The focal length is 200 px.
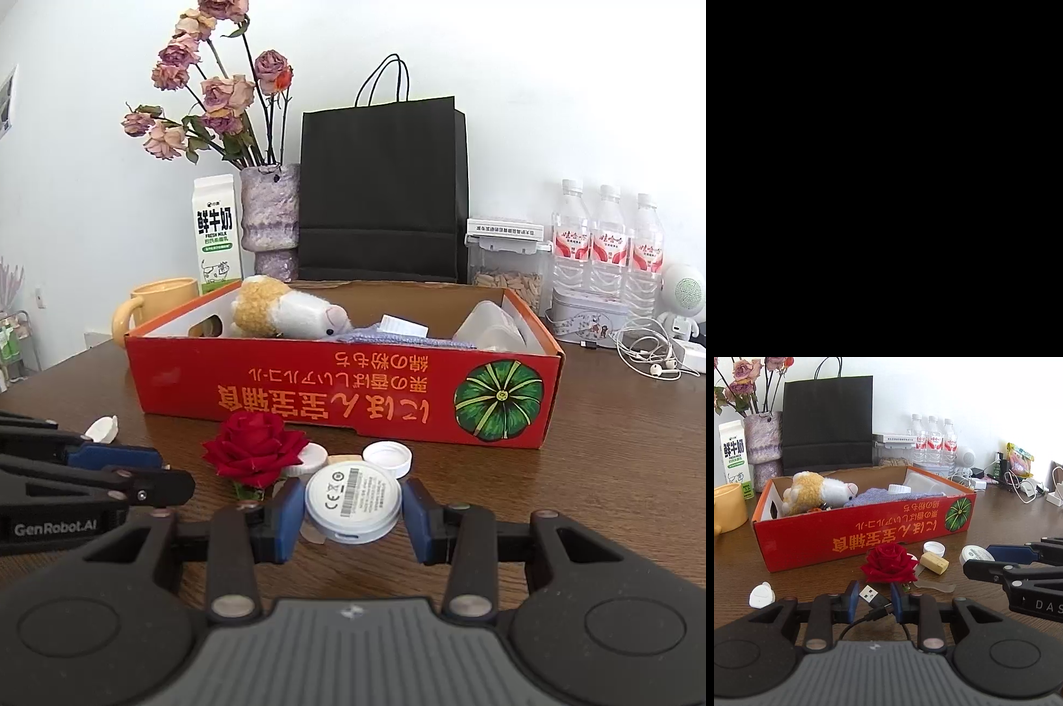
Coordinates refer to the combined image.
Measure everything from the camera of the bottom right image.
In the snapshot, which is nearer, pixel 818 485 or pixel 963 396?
pixel 818 485

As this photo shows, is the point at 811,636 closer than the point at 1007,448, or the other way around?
the point at 811,636

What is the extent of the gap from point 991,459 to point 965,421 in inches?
8.18

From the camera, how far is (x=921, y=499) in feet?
0.848

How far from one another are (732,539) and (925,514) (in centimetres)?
32.5

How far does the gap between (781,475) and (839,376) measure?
35.6 centimetres

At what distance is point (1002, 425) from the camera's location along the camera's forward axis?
688mm

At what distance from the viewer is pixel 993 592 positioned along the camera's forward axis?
205mm

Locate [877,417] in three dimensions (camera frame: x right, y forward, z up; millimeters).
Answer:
(-32, 585, 377)

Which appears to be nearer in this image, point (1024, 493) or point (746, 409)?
point (746, 409)

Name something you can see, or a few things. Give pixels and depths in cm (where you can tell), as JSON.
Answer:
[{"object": "purple cloth", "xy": [889, 497]}, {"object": "plush toy", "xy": [817, 491], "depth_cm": 29.3}, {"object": "yellow eraser-like block", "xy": [934, 562], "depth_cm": 23.1}, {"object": "red cardboard box", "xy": [865, 534], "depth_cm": 24.6}, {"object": "clear spoon", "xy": [935, 586]}, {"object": "black USB cable plug", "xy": [872, 597]}]

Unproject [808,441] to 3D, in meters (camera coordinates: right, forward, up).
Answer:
(-0.217, 0.480, 0.251)

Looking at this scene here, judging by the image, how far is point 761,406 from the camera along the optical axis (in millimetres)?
445

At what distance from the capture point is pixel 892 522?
0.256 m

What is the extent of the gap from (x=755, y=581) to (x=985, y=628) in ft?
0.780

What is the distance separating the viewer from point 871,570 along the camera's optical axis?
0.201 m

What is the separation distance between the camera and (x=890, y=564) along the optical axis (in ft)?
0.659

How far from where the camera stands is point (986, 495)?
1.840 ft
